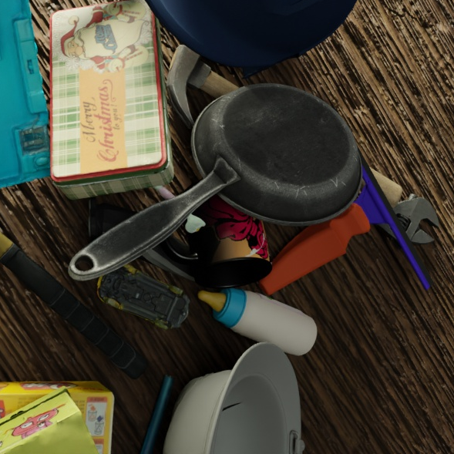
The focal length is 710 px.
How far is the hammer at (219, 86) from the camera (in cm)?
84.1
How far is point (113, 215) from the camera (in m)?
0.737
